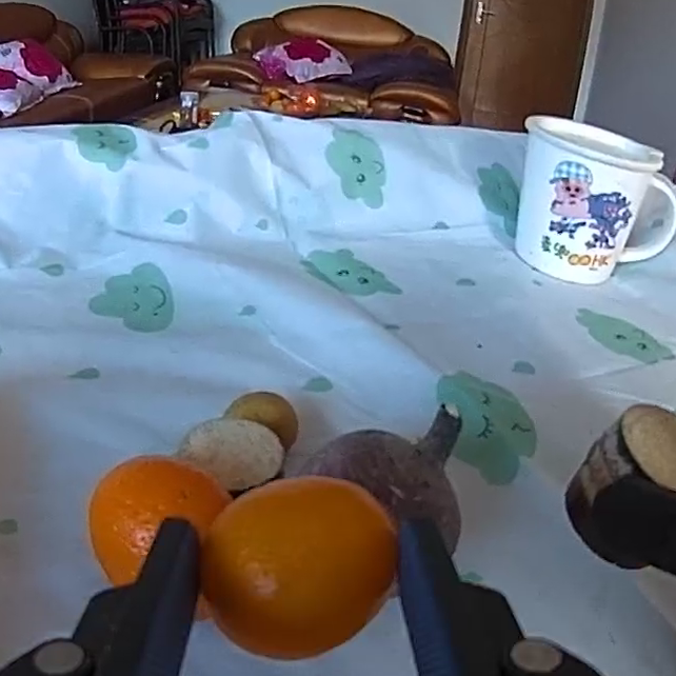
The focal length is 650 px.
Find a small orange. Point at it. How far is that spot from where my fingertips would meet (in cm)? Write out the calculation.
Where the fingertips would meet: pixel (296, 541), depth ≈ 13.1 cm
Small orange: pixel (301, 557), depth ≈ 10.8 cm
Ahead = object depth - fingertip depth = 10.8 - 13.1 = -2.3 cm
Right of the fingertips ≈ 0.1 cm
Down from the fingertips ≈ -0.3 cm
Straight-line distance = √(ahead² + right² + down²) = √((-2.3)² + 0.1² + (-0.3)²) = 2.3 cm
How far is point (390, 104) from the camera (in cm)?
315.5
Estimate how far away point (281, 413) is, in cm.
22.6
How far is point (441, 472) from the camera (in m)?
0.177
